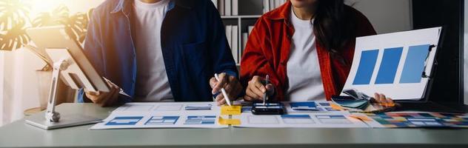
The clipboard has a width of 0.23 m.
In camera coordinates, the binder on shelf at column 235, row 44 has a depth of 3.35 m.
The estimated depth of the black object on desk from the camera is 1.49 m.
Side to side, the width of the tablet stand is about 0.16 m.
